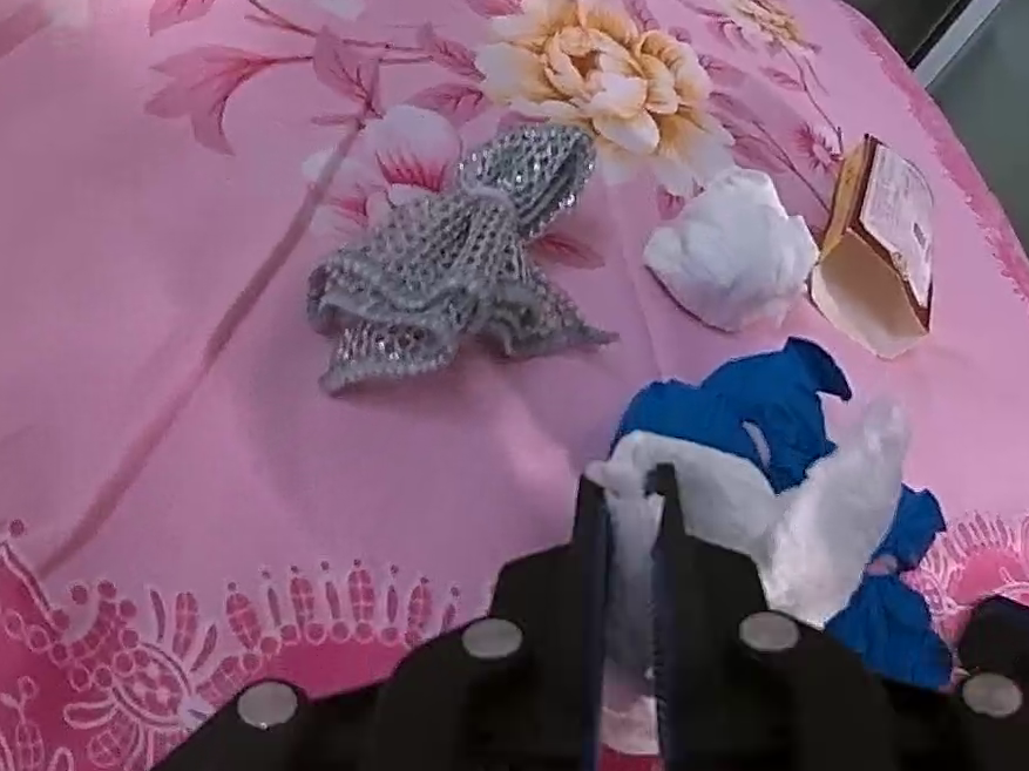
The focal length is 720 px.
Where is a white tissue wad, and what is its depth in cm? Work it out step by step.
Location: (733, 255)
Opposite edges: (680, 304), (788, 212)
Apparent span = sqrt((788 - 680)^2 + (304 - 212)^2) = 142 px
Physical span ≈ 5.0 cm
Distance from the camera = focal length * physical span / apparent span = 720 * 5.0 / 142 = 25.4 cm
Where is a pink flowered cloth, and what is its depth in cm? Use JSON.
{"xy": [35, 106], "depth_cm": 16.2}
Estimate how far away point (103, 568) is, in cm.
11.5
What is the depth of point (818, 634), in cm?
7.8
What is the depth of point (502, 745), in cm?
6.6
